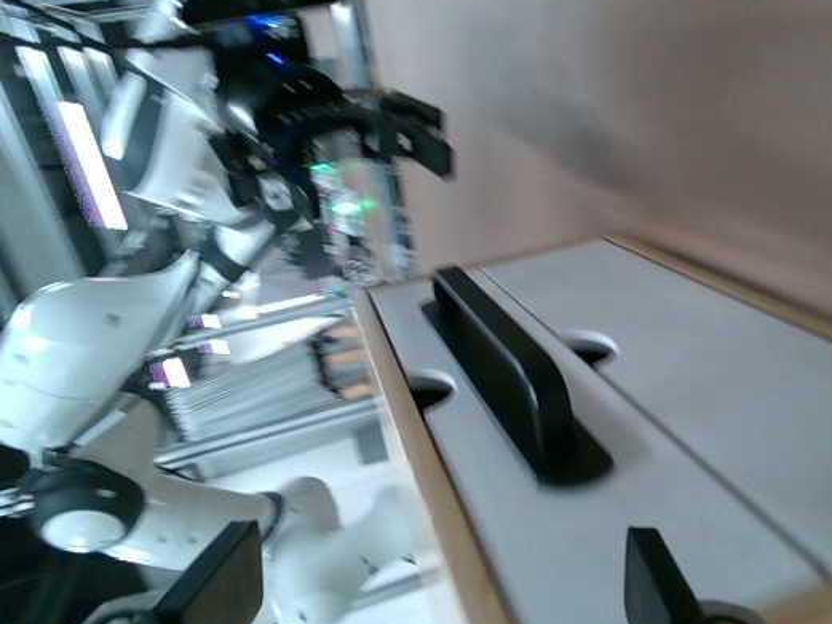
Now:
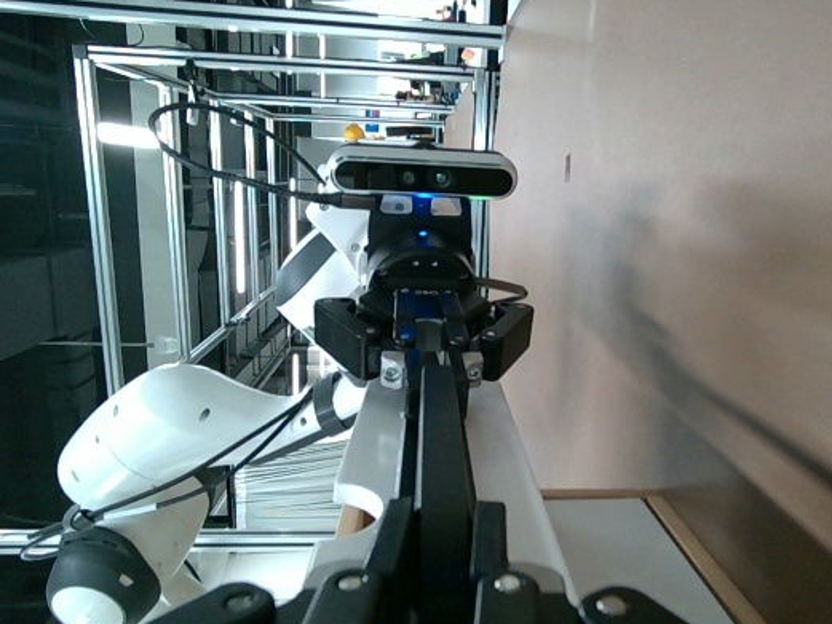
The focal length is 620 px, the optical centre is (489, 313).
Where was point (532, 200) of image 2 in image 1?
[423, 22]
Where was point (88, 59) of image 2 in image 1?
out of view
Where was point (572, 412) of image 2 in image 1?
[514, 211]
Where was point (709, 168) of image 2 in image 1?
out of view
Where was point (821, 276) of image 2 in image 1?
out of view
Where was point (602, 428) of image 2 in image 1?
[548, 207]
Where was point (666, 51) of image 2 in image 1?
out of view
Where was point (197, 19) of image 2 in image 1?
out of view
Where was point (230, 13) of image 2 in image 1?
out of view
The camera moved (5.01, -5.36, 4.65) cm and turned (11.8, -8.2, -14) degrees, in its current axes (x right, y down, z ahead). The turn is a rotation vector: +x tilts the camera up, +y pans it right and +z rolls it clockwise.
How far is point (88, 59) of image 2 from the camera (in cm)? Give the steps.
In image 1: out of view, so can't triangulate
Depth by eye ≈ 180.3 cm
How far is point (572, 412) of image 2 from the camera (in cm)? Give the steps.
In image 1: (514, 211)
Lens distortion: small
With the camera's turn undone = (514, 211) rotated by (-11.8, 8.2, 14) degrees = (611, 358)
Shift in y = 358 − 412 = -54 px
Pixels from centre = 358 − 313 = 45 px
Depth = (focal length × move down − pixels from centre × move ahead) / shift = (620 × (-5.36) − 45 × 4.65) / (-54) = (-3323.2 − 209.25) / (-54) = -3532.45 / (-54) = 65.4 cm
